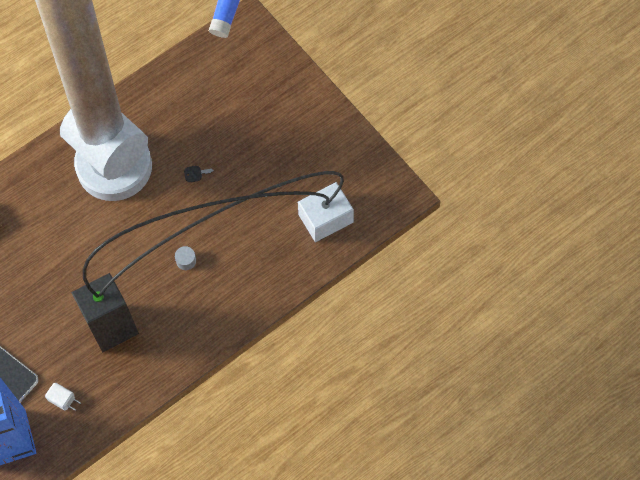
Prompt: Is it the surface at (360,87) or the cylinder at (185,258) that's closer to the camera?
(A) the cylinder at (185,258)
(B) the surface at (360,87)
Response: (A)

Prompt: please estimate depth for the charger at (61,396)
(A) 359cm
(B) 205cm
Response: (B)

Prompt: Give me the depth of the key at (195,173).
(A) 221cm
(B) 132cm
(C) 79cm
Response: (A)

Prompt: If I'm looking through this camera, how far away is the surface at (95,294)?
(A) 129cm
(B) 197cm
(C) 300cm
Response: (B)

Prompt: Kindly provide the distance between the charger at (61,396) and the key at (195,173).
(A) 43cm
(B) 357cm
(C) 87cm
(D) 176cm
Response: (A)

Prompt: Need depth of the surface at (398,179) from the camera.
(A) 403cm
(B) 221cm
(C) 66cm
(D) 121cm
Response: (B)

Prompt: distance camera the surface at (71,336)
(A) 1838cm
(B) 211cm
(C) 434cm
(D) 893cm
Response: (B)

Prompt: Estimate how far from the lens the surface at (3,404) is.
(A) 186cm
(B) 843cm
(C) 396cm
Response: (A)

